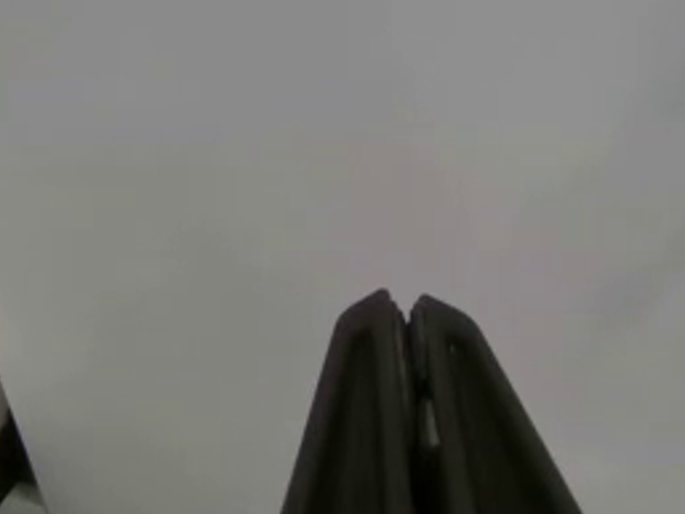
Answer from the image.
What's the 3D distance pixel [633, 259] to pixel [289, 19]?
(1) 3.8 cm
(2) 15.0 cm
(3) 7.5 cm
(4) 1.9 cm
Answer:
2
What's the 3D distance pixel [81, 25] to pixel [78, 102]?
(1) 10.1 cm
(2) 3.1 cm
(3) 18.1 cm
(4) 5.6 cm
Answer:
2
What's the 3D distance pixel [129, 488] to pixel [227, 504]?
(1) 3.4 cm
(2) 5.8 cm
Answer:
2
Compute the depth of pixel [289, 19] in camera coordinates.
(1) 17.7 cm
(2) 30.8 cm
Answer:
2
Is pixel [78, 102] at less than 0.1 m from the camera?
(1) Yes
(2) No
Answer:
2
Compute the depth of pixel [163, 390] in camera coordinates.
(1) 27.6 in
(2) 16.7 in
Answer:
2
